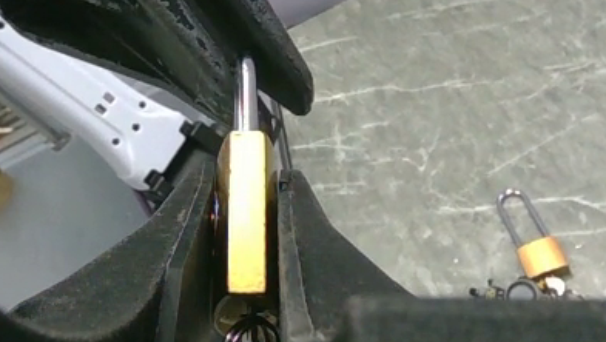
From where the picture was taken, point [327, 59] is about 28.4 inches away.
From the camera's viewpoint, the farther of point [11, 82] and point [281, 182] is point [11, 82].
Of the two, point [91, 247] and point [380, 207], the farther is point [91, 247].
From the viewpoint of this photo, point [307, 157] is 26.0 inches away.
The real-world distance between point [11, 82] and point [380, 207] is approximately 12.5 inches.
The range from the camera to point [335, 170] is 25.1 inches.
